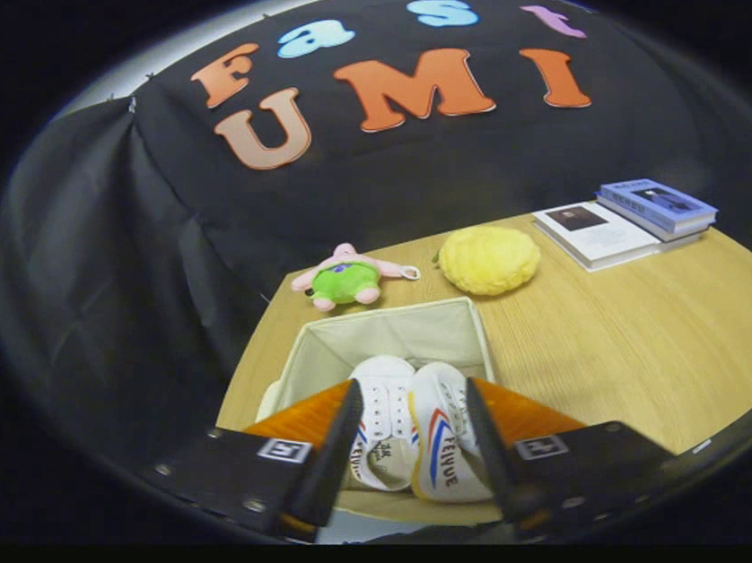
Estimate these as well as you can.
width (the yellow plush at (487, 255)) ... 17.0 cm
